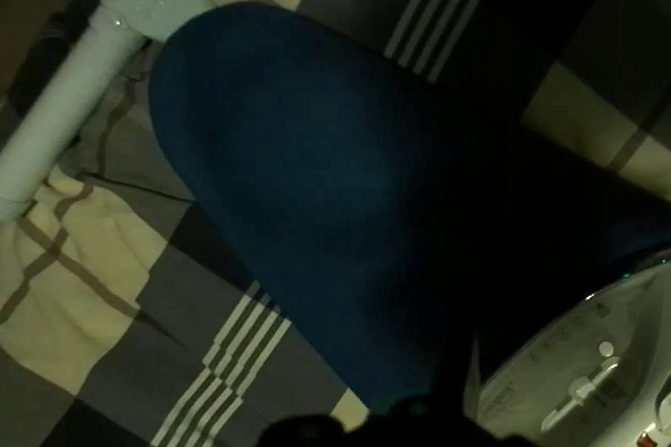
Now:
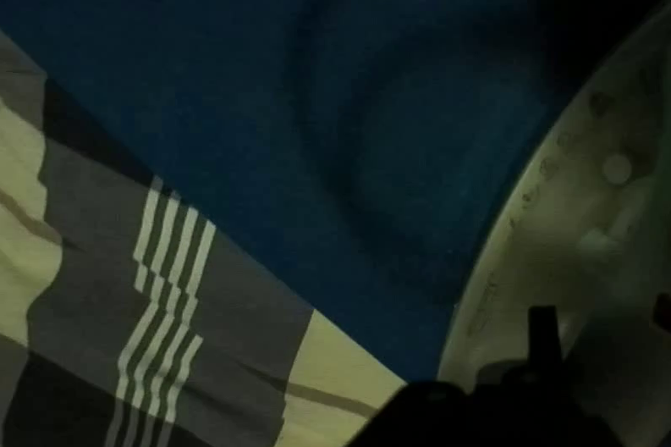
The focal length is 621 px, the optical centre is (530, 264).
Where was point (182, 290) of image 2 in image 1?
[245, 368]
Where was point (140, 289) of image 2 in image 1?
[206, 362]
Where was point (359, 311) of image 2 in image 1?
[387, 398]
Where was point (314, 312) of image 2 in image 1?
[347, 392]
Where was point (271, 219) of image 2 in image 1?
[341, 329]
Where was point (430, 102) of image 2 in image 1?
[476, 276]
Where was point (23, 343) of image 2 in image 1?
[73, 392]
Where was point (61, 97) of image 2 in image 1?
[196, 221]
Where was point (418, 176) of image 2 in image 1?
[456, 318]
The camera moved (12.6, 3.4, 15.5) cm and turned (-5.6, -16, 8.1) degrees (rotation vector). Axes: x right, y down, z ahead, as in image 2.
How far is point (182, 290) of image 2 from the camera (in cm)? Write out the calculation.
In image 1: (245, 368)
Lens distortion: small
Without the rotation = (245, 368) rotated by (5.6, 16, -8.1) degrees = (449, 324)
Shift in x = 449 - 182 = 267 px
Pixels from centre = 449 - 530 = -81 px
Depth = (focal length · move right - pixels from centre · move ahead) / shift = (621 · 12.6 - (-81) · 15.5) / 267 = (7824.6 - (-1255.5)) / 267 = 9080.1 / 267 = 34.0 cm
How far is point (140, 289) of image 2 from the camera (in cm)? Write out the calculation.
In image 1: (206, 362)
Lens distortion: small
Without the rotation = (206, 362) rotated by (5.6, 16, -8.1) degrees = (416, 323)
Shift in x = 416 - 140 = 276 px
Pixels from centre = 416 - 530 = -114 px
Depth = (focal length · move right - pixels from centre · move ahead) / shift = (621 · 12.6 - (-114) · 15.5) / 276 = (7824.6 - (-1767)) / 276 = 9591.6 / 276 = 34.8 cm
